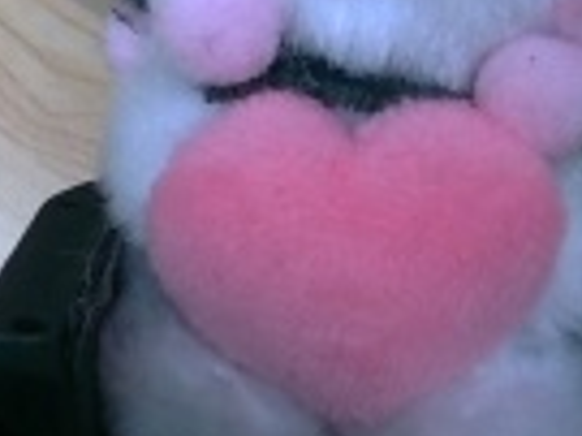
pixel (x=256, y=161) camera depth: 7.6 cm
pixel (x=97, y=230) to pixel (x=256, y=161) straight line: 2.5 cm
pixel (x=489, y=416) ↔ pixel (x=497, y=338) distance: 0.7 cm
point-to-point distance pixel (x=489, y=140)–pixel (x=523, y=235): 0.8 cm
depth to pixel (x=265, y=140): 7.6 cm
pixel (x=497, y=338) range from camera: 8.0 cm
